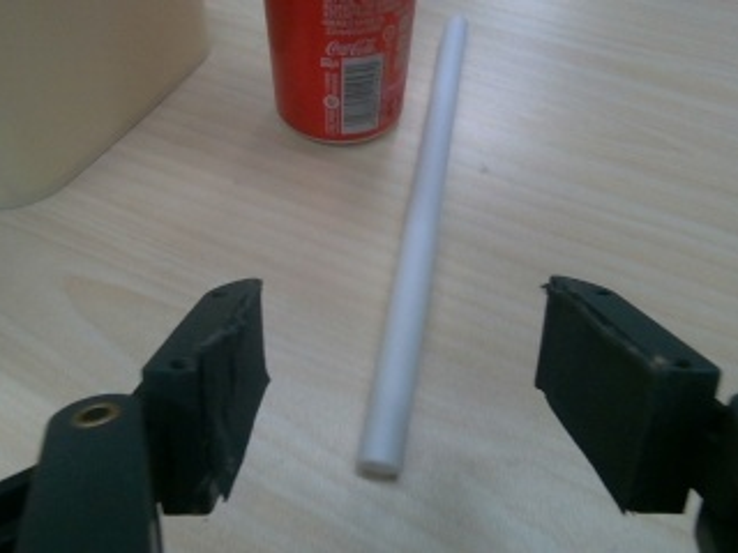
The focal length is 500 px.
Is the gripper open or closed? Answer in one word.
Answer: Open
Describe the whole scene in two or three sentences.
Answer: A long, thin, pale grey rod lies on a light wood-grain surface, between the two black jaws of a gripper. Behind it stands a red Coca-Cola can, and part of a smooth beige object with a rounded corner is visible at the upper left.
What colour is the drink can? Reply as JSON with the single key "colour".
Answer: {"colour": "red"}
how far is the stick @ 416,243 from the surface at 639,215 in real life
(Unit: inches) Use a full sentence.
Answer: Taking depth into account, the surface at 639,215 and the stick @ 416,243 are 3.7 inches apart.
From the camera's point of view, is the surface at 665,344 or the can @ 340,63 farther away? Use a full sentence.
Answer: Comparing the surface at 665,344 and the can @ 340,63, the more distant object is the can @ 340,63.
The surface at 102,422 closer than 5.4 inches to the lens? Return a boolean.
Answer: True
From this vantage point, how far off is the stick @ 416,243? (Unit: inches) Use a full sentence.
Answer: The estimated depth of the stick @ 416,243 from the camera is 7.3 inches.
